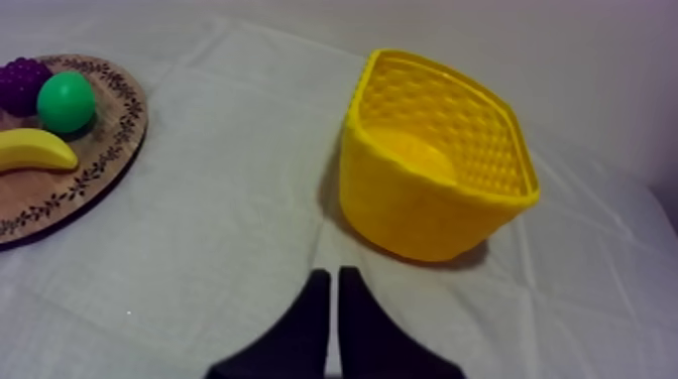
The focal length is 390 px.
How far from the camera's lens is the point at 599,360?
1.088ft

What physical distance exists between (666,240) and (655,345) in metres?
0.303

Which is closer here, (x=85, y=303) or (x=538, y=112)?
(x=85, y=303)

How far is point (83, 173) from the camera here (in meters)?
0.293

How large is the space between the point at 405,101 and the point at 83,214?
1.200 ft

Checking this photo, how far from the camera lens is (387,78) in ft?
1.419

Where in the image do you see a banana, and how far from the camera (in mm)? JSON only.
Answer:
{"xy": [31, 149], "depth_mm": 265}

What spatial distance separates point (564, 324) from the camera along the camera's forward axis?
354 millimetres

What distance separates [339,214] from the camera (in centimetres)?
36.6

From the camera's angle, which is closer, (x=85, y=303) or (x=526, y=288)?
(x=85, y=303)

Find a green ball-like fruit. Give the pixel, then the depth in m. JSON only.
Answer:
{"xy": [65, 100], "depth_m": 0.293}

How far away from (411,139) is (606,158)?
48.9 cm

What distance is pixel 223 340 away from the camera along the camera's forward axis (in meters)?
0.249

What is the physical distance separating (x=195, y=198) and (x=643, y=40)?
2.411ft

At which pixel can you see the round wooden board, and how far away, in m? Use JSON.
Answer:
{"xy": [62, 197], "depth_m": 0.269}

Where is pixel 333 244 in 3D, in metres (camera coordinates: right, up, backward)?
(-0.014, -0.047, -0.340)

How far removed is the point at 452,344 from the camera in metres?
0.303

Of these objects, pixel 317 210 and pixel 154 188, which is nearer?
pixel 154 188

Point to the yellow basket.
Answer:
(434,161)

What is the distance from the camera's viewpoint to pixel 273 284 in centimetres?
29.4

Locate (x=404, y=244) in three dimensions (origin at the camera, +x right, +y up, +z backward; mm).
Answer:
(46, -46, -330)
